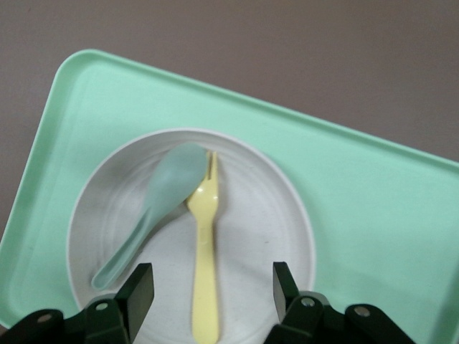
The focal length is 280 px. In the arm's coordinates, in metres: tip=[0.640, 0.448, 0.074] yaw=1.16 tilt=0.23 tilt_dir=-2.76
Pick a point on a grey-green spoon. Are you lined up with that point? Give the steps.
Grey-green spoon: pixel (179, 173)
Where the gripper would land: (231, 247)
Error right in the picture ≈ -0.037 m
Error up in the picture ≈ 0.062 m
Picture right, in the arm's axes = (cos(yaw), sin(yaw)) = (cos(1.16), sin(1.16)) = (0.399, 0.917)
Picture up, in the arm's axes = (-sin(yaw), cos(yaw)) = (-0.917, 0.399)
Move = error right × picture right + error up × picture up = -0.037 × (0.399, 0.917) + 0.062 × (-0.917, 0.399) = (-0.072, -0.009) m
New position = tip + move = (0.640, 0.448) + (-0.072, -0.009) = (0.568, 0.439) m
Length of the move = √((-0.072)² + (-0.009)²) = 0.073 m
Lined up (within 0.02 m)? 0.073 ≥ 0.02, so no
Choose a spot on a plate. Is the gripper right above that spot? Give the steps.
Plate: pixel (263, 228)
Where the gripper would land: (231, 247)
Error right in the picture ≈ 0.027 m
Error up in the picture ≈ 0.016 m
Picture right, in the arm's axes = (cos(yaw), sin(yaw)) = (cos(1.16), sin(1.16)) = (0.399, 0.917)
Picture up, in the arm's axes = (-sin(yaw), cos(yaw)) = (-0.917, 0.399)
Move = error right × picture right + error up × picture up = 0.027 × (0.399, 0.917) + 0.016 × (-0.917, 0.399) = (-0.004, 0.031) m
New position = tip + move = (0.640, 0.448) + (-0.004, 0.031) = (0.636, 0.479) m
Length of the move = √((-0.004)² + 0.031²) = 0.031 m
Lined up (within 0.02 m)? 0.031 ≥ 0.02, so no
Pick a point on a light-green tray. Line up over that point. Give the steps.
Light-green tray: pixel (381, 198)
Where the gripper would land: (231, 247)
Error right in the picture ≈ 0.121 m
Error up in the picture ≈ 0.041 m
Picture right, in the arm's axes = (cos(yaw), sin(yaw)) = (cos(1.16), sin(1.16)) = (0.399, 0.917)
Picture up, in the arm's axes = (-sin(yaw), cos(yaw)) = (-0.917, 0.399)
Move = error right × picture right + error up × picture up = 0.121 × (0.399, 0.917) + 0.041 × (-0.917, 0.399) = (0.011, 0.127) m
New position = tip + move = (0.640, 0.448) + (0.011, 0.127) = (0.651, 0.575) m
Length of the move = √(0.011² + 0.127²) = 0.127 m
Lined up before the move (within 0.02 m)? 0.127 ≥ 0.02, so no
